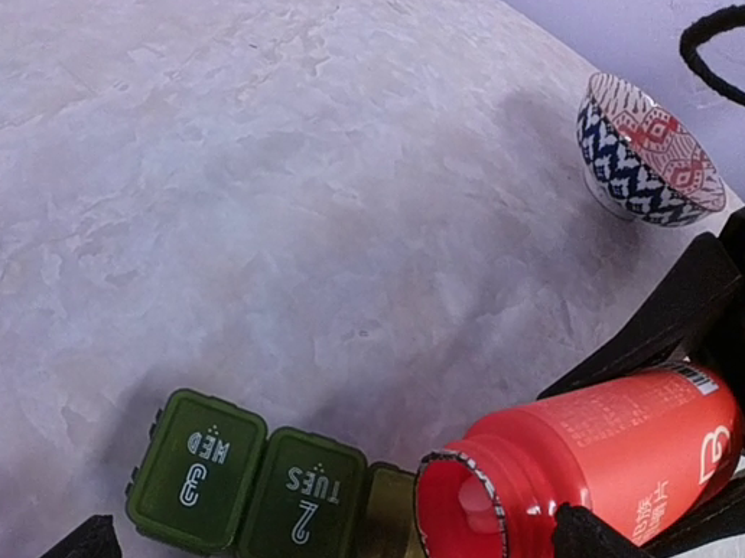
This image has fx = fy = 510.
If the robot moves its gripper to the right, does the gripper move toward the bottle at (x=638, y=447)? yep
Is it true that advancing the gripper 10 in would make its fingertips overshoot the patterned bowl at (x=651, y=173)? yep
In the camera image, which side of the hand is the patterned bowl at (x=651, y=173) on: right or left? right
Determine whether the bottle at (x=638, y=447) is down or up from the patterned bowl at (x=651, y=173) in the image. down
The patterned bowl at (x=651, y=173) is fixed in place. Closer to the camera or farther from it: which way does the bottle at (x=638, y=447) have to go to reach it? farther
